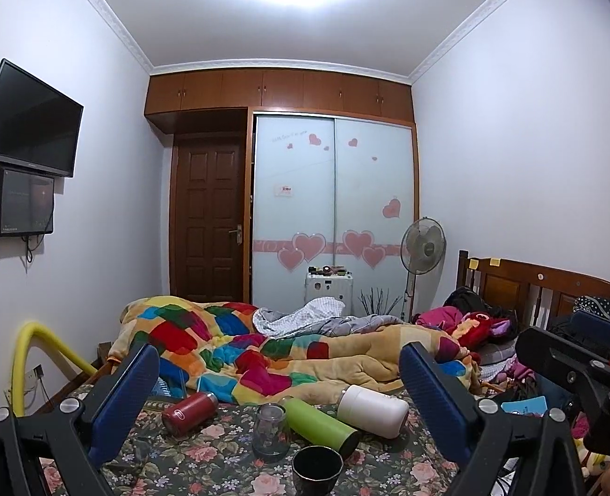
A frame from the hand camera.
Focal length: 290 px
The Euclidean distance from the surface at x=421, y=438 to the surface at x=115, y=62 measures 8.5 ft.
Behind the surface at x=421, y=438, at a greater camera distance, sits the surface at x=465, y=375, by 1.2 ft.
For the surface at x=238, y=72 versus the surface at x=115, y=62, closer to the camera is the surface at x=115, y=62.
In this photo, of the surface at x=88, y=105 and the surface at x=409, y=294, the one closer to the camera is the surface at x=88, y=105.
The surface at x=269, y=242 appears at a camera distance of 8.0 ft.
